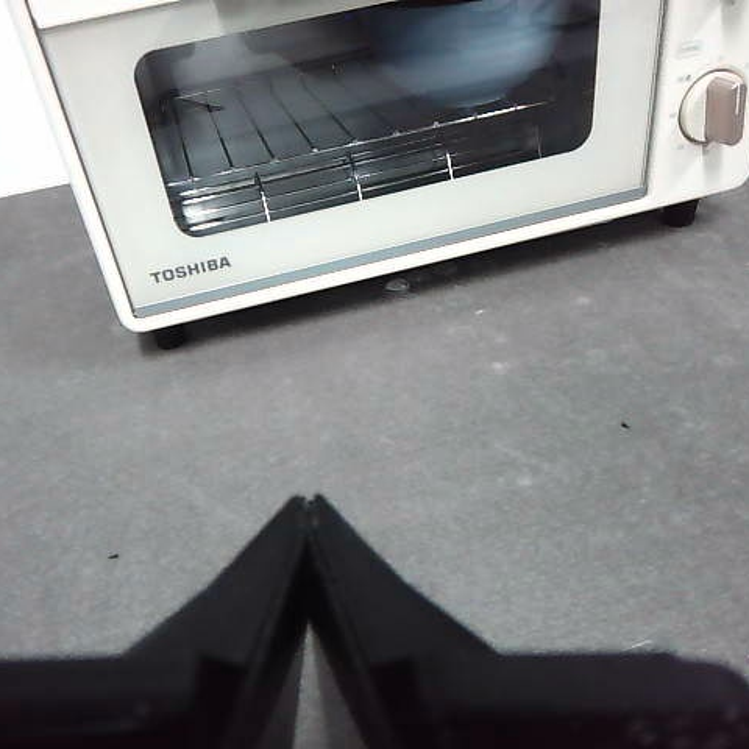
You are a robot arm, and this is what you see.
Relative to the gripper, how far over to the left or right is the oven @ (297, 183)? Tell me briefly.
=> Roughly 0.6 centimetres left.
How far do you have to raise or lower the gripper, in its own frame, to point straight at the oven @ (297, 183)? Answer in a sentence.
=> It's 3.7 centimetres up.
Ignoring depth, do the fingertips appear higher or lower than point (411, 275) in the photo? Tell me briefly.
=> In the photo, the fingertips appear lower than point (411, 275).
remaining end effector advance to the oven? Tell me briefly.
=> 25.9 centimetres from the fingertips.
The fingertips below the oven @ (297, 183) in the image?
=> Yes.
